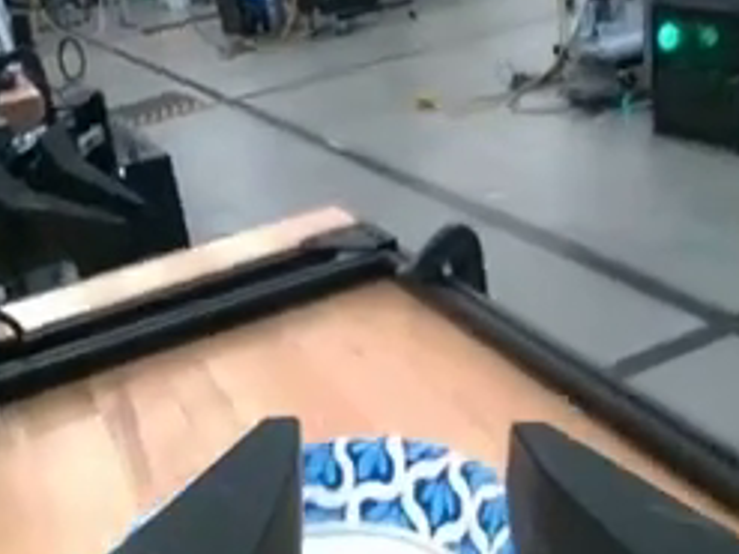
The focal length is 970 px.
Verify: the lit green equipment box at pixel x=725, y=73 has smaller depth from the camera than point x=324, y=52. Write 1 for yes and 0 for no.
1
